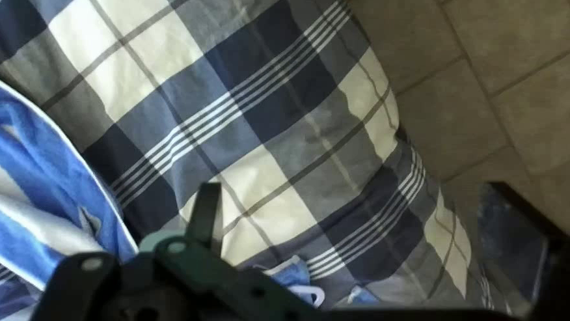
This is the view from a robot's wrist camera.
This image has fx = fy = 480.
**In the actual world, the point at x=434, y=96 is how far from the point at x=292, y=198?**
84.5 cm

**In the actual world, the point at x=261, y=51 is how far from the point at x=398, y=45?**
78.3 cm

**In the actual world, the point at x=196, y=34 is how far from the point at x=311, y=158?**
23.7 cm

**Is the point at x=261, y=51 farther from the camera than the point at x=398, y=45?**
no

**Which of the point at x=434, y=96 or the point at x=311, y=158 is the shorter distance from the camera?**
the point at x=311, y=158

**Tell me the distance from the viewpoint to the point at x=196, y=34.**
63.2 cm

